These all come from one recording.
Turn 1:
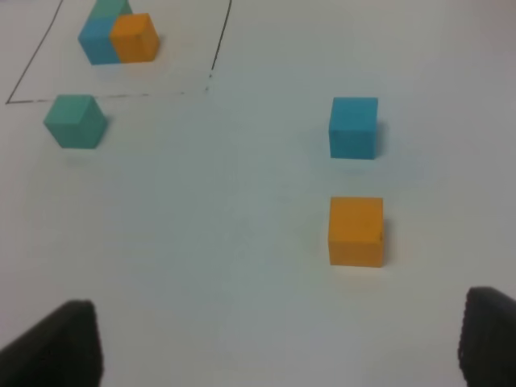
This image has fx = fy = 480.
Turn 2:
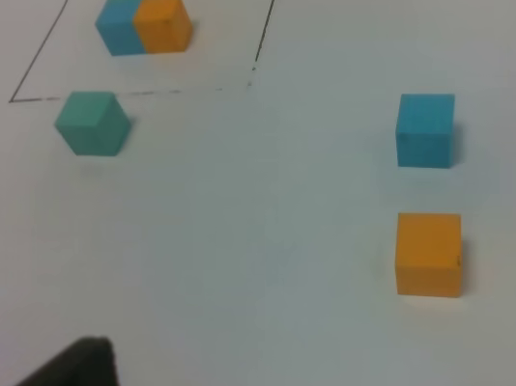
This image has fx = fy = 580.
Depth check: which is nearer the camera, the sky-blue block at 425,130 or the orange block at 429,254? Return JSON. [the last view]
{"value": "orange block"}
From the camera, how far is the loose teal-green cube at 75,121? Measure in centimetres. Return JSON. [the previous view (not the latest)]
{"value_cm": 46.4}
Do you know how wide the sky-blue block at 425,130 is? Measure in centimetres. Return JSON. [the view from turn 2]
{"value_cm": 3.9}
